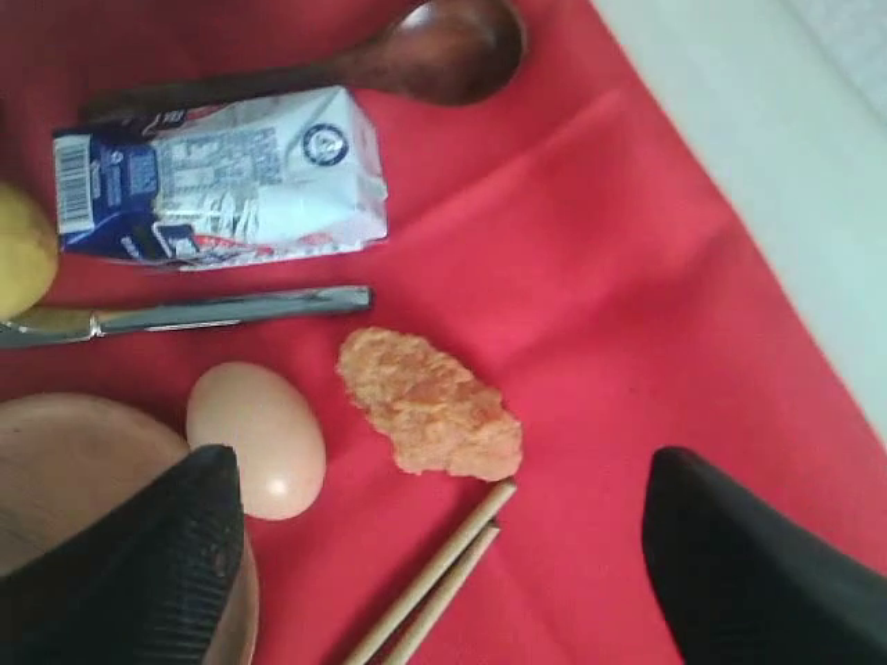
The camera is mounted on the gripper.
Prompt: If you stood opposite the camera facing the lens, which side is the brown egg @ (244, 408) on, right or left?
Response: right

Prompt: Splitting the picture with one vertical line so the lemon and the brown egg @ (244, 408) land on different sides, which side gets the lemon: left or right?
Response: left

Prompt: Suppose the gripper picks items starting from the bottom of the frame and working up. Which of the brown egg @ (244, 408) or the lemon does it pick first?
Response: the brown egg

Prompt: If you crop this photo from the top edge downward, is the lemon the last of the two to be cut away, compared with the brown egg @ (244, 408)?
Response: no

